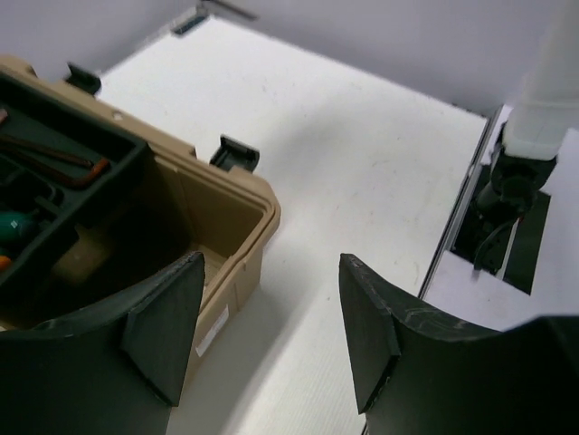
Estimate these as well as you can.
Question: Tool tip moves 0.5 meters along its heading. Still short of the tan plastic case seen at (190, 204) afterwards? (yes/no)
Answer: no

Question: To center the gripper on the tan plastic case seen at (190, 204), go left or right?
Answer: left

